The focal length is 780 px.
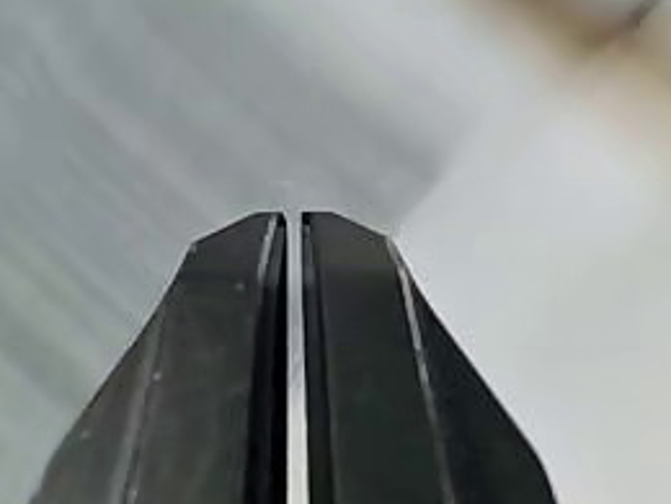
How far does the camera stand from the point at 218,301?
7.4cm

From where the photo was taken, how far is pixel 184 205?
0.243 m

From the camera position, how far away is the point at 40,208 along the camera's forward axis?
0.677 ft

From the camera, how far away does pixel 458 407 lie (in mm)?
66

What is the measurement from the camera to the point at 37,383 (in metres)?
0.173

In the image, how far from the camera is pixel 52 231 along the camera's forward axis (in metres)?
0.204

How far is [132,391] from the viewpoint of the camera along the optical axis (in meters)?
0.066

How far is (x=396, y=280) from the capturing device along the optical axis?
0.254ft

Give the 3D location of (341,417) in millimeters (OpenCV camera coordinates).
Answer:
(0, 13, 63)

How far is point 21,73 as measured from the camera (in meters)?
0.237
